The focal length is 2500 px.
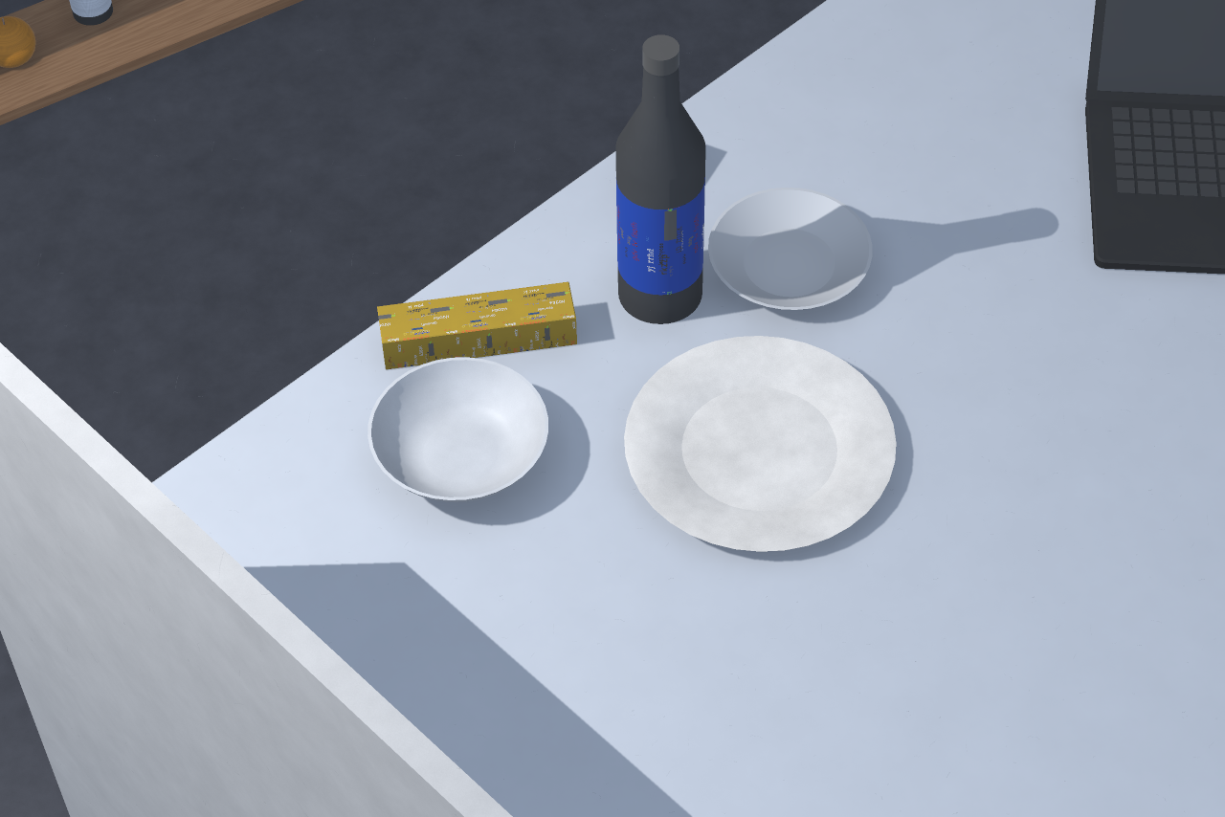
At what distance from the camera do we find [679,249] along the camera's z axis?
7.066 ft

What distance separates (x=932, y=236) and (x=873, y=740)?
539mm

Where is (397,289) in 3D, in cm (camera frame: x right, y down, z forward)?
(-27.0, -15.0, 314.1)

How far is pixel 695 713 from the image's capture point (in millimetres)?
1978

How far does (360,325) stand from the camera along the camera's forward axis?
3.10 m

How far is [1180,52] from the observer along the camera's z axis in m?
2.35

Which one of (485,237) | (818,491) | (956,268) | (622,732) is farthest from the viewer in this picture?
(485,237)

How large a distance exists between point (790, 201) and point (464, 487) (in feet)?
1.40

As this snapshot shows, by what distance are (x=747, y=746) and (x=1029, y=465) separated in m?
0.37

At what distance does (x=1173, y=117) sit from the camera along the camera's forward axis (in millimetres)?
2361

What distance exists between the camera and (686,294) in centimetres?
220.7

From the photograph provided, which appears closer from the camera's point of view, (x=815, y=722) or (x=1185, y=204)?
(x=815, y=722)

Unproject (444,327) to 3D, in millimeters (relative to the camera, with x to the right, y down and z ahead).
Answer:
(-147, -71, 2179)

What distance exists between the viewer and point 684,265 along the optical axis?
7.135 feet

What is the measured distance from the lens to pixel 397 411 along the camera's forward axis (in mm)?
2143

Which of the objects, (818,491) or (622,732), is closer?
(622,732)

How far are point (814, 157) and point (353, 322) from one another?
92.2 centimetres

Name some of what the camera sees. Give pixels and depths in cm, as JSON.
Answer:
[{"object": "box", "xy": [478, 324], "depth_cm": 218.0}, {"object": "plate", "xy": [790, 248], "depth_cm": 227.6}]
